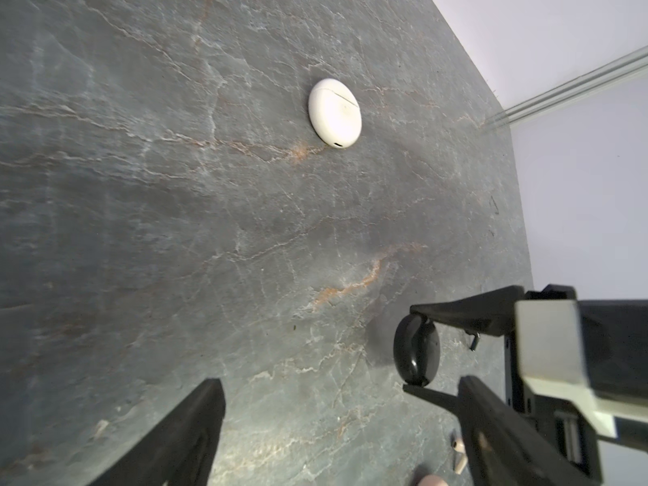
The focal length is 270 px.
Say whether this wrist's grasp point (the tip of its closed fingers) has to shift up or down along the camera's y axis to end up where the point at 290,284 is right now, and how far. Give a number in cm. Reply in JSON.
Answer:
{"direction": "up", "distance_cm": 2.4}

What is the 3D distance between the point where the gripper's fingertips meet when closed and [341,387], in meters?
0.11

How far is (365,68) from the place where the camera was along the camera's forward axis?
0.28 meters

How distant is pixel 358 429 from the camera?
7.96 inches

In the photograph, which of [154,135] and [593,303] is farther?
[154,135]

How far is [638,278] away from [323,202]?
73.4 cm

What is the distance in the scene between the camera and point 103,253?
122 mm

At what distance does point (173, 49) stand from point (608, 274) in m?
0.83

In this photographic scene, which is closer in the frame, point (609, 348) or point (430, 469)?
point (609, 348)

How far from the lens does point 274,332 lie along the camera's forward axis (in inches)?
6.68

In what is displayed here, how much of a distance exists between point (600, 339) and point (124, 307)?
188mm

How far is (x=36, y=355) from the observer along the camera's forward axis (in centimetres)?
10.5

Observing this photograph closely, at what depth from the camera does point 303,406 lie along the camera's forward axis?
0.576ft

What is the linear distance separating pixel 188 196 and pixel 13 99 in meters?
0.07

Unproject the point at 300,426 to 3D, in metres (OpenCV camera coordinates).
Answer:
(-0.014, 0.106, 0.172)

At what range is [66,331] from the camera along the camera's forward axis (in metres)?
0.11

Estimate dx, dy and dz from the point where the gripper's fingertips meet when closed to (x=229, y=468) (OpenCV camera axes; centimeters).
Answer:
(-5.1, 5.8, 4.8)

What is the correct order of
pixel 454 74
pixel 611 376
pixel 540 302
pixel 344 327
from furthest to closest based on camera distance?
pixel 454 74, pixel 344 327, pixel 540 302, pixel 611 376

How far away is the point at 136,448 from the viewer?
68mm

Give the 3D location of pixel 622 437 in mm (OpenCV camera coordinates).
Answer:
(165, 100, 145)

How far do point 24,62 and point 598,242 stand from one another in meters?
0.88

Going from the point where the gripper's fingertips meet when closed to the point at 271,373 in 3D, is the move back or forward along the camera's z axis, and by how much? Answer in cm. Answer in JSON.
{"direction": "forward", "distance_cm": 7.0}

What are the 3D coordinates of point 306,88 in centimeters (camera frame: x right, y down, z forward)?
(-1.3, -11.6, 21.8)

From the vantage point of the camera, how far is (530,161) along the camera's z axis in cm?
70.1

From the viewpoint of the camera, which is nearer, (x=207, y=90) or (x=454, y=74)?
(x=207, y=90)

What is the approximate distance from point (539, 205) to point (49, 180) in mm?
869

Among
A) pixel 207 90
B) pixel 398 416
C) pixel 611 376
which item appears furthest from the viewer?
pixel 398 416
